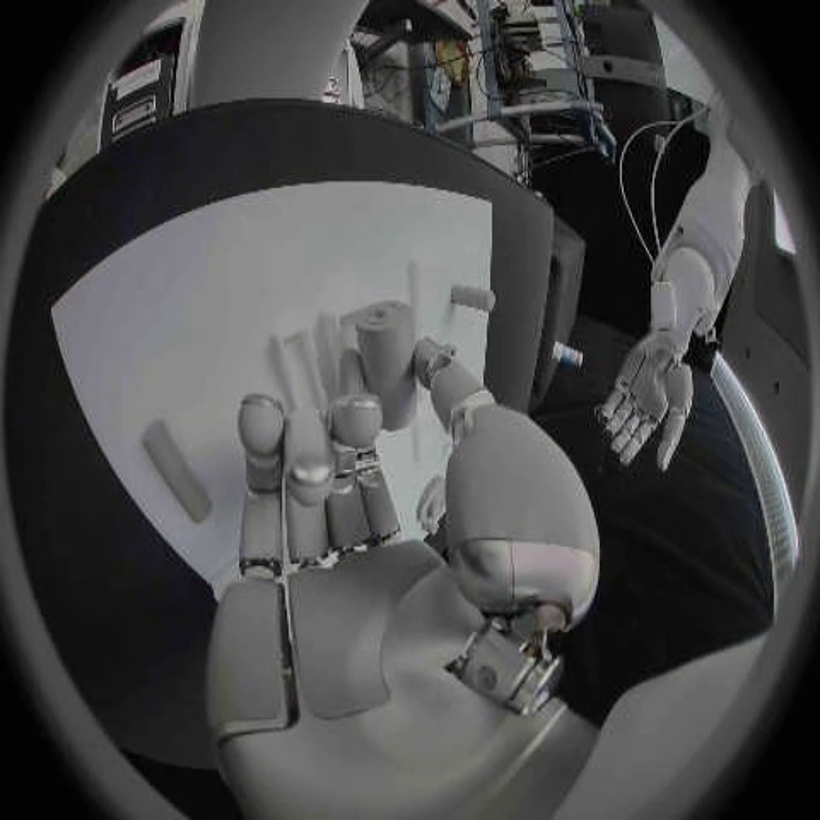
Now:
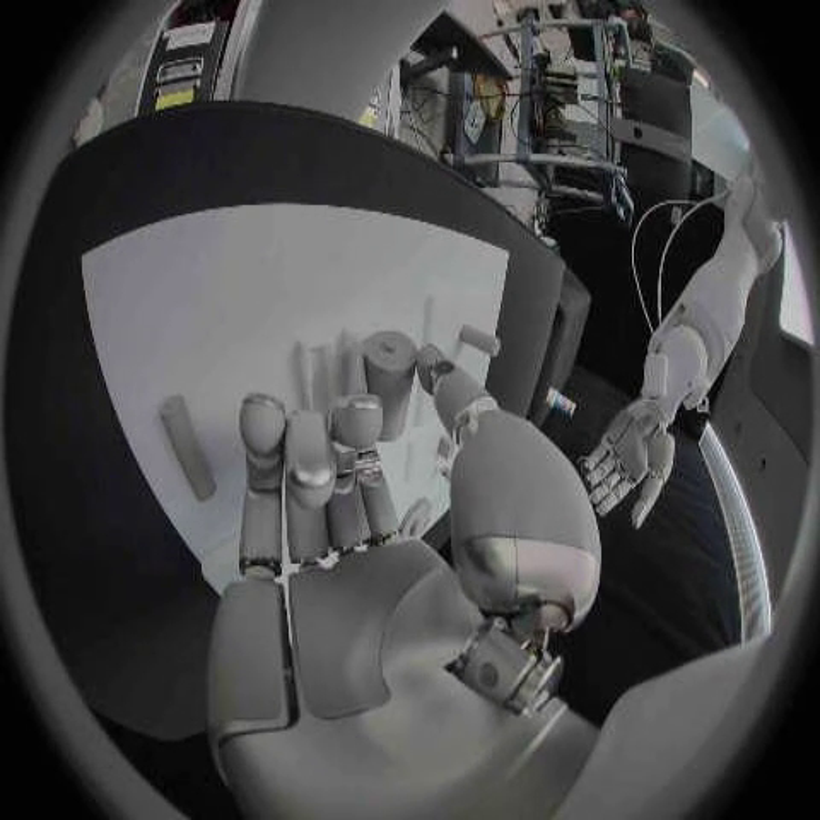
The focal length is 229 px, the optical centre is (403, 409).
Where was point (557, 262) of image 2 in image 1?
[545, 210]
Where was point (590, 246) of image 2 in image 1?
[577, 192]
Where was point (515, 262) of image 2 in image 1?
[500, 212]
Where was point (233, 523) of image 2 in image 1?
[237, 540]
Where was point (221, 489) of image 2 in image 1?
[217, 507]
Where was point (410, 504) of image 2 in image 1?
[425, 485]
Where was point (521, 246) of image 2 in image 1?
[505, 196]
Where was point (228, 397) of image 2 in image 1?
[209, 410]
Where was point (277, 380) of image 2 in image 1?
[257, 380]
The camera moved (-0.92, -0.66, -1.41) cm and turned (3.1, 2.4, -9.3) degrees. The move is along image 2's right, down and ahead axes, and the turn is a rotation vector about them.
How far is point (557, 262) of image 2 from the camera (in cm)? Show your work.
Match in image 1: (545, 210)
Lens distortion: too large to triangulate
Depth by eye ≈ 44.9 cm
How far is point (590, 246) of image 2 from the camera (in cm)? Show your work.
Match in image 1: (577, 192)
Lens distortion: too large to triangulate
Depth by eye ≈ 187.0 cm
